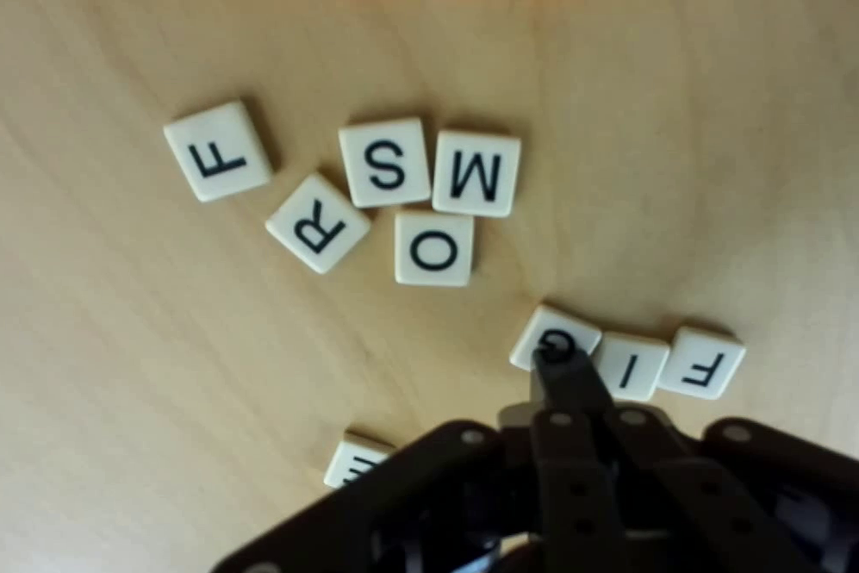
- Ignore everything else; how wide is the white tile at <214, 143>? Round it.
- around 2 cm
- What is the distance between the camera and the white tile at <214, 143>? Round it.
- around 14 cm
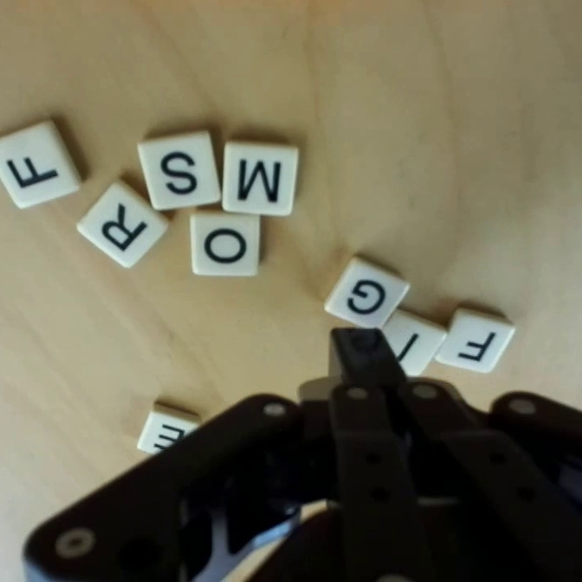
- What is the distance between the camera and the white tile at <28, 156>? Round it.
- around 15 cm
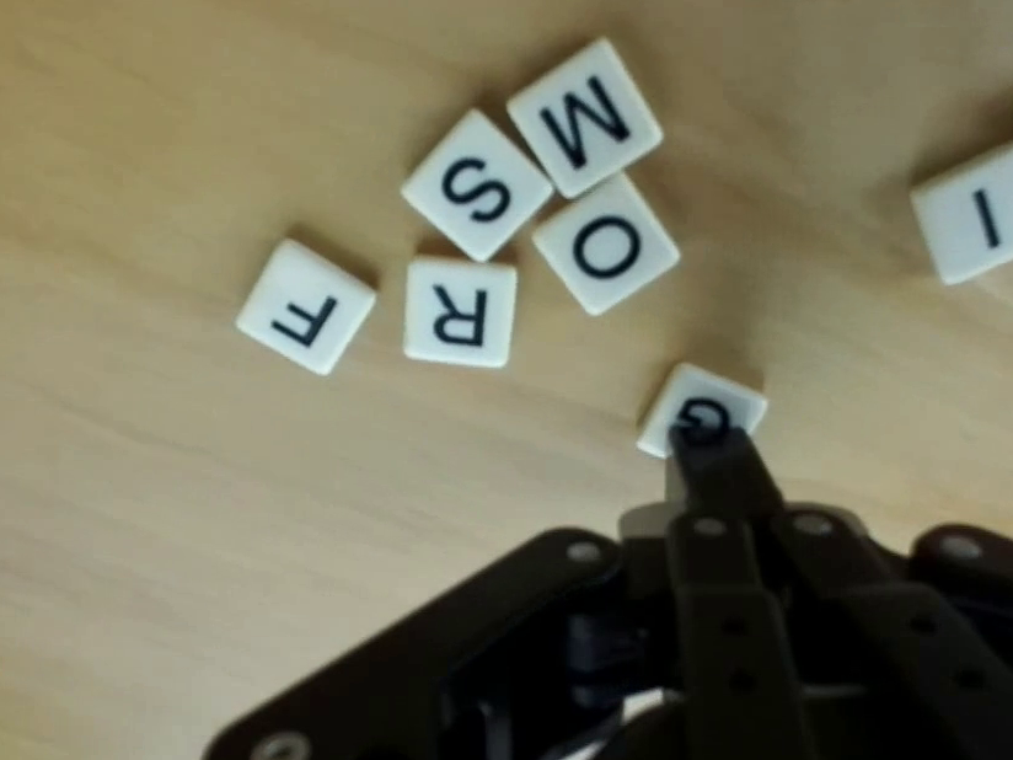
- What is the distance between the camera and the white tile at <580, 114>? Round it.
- around 14 cm
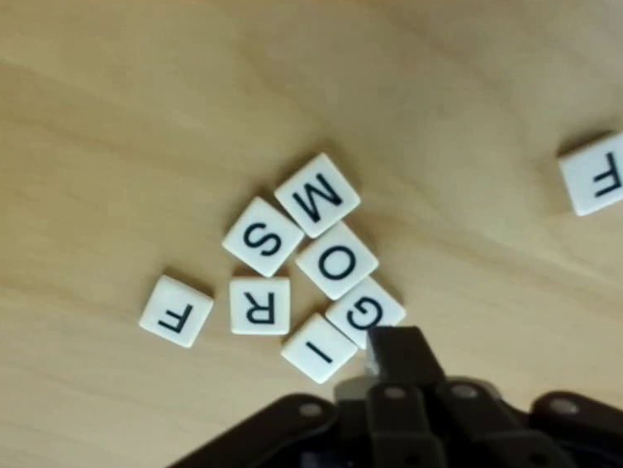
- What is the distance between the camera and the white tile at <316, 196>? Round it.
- around 17 cm
